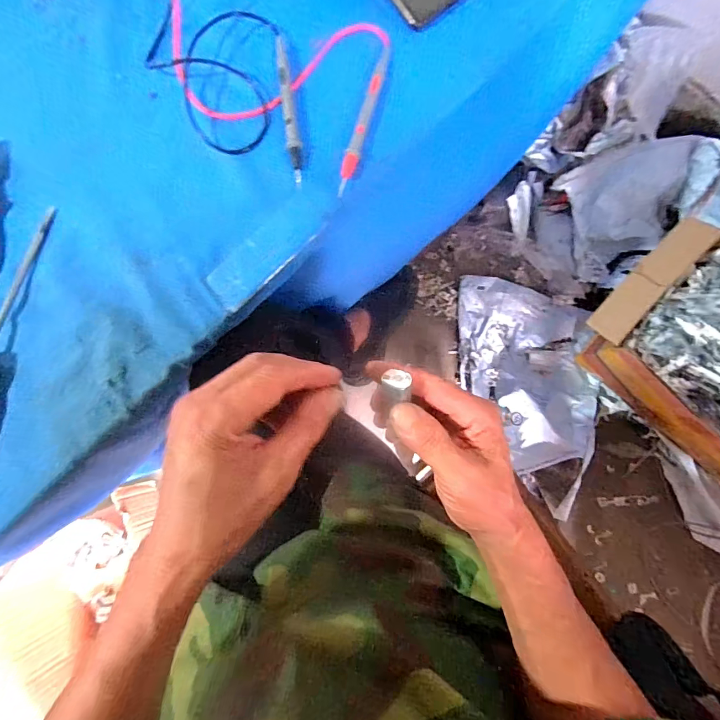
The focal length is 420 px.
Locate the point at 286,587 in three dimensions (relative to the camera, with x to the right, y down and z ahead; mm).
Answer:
(-61, 189, 351)

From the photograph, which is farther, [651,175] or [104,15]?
[651,175]

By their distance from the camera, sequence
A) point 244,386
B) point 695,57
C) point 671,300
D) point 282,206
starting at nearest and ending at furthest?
1. point 244,386
2. point 282,206
3. point 695,57
4. point 671,300

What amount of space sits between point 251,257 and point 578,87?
1.979 ft

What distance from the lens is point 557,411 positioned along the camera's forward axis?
2.866 feet

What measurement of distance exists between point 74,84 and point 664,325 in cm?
90.1

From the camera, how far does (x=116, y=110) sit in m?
0.41

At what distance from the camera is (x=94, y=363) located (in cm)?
37.3

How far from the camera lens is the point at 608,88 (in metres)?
0.68

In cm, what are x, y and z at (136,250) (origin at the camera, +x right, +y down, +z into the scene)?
(-20.4, -10.0, 38.6)

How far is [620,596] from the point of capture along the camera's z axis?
0.86m

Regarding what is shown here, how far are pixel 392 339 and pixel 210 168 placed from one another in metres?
0.66

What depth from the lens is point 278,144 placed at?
38.3cm

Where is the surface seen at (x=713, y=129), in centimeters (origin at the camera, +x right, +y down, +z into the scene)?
(60.1, -39.3, 72.0)

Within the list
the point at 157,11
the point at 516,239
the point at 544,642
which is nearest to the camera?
the point at 544,642

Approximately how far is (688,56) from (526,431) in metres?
0.67

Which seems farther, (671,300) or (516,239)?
(516,239)

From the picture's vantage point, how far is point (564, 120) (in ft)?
2.45

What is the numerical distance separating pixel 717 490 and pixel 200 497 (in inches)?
39.38

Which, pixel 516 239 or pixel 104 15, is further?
pixel 516 239

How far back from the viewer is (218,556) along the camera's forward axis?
233 millimetres

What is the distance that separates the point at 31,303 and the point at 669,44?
908mm

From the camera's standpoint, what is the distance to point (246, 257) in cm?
37.4
